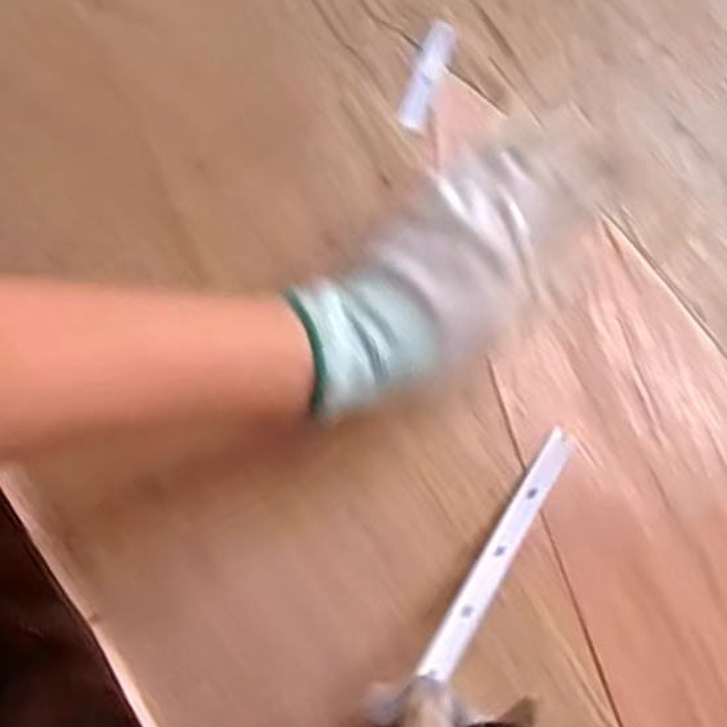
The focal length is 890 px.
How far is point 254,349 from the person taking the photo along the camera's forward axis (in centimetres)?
37.9

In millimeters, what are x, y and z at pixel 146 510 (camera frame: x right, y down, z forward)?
(-116, 78, 499)

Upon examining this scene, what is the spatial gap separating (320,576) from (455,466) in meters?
0.090

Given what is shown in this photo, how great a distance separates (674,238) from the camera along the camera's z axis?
1.565 ft

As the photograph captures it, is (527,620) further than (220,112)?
No

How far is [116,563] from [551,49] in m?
0.375

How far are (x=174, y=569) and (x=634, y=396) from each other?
0.852 ft

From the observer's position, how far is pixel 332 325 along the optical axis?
0.392 m

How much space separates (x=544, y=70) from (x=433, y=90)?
66mm

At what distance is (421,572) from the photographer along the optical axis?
0.472 m

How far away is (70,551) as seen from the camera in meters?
0.508

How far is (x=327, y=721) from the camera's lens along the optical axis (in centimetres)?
46.4

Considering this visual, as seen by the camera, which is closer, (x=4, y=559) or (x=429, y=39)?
(x=429, y=39)

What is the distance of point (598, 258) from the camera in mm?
476

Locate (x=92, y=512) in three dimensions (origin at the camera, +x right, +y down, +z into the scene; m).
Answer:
(-0.148, 0.080, 0.509)

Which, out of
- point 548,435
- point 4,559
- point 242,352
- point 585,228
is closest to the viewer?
point 242,352

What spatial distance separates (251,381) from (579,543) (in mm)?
192

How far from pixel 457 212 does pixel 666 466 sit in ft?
0.573

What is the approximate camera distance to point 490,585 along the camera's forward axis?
0.446 metres

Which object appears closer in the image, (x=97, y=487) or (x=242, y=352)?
(x=242, y=352)

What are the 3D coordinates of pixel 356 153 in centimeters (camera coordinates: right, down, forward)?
(-0.4, -11.8, 49.3)

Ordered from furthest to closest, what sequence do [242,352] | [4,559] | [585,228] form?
[4,559]
[585,228]
[242,352]

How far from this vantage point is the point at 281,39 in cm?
50.3
